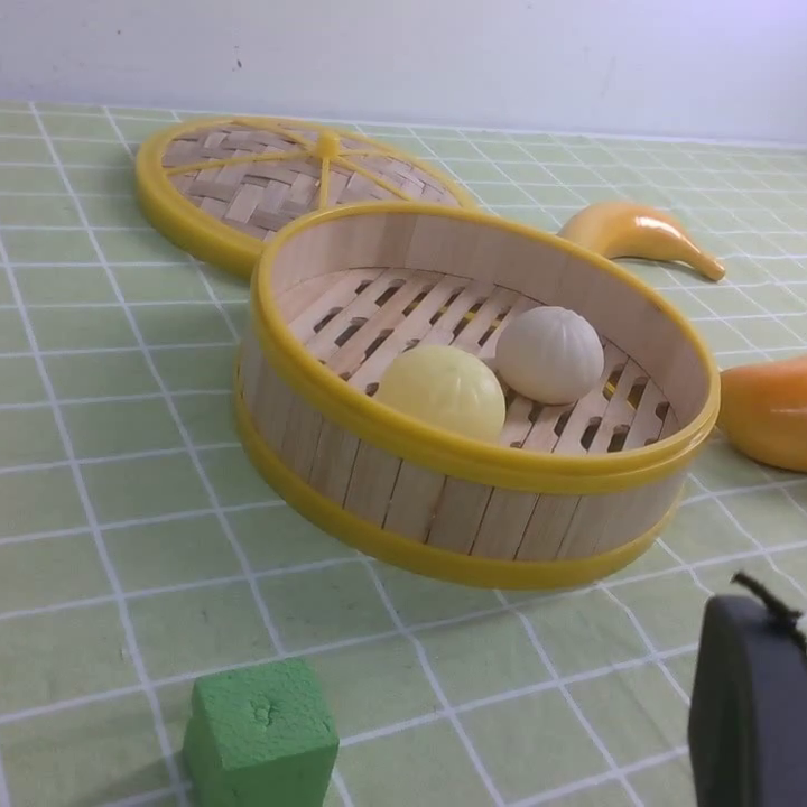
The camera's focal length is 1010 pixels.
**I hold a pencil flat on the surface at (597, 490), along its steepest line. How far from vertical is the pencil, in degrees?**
2

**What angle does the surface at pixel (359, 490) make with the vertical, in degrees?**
0

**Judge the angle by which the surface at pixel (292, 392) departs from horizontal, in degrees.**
88

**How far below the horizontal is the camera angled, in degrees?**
34

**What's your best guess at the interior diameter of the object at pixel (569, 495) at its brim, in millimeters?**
212

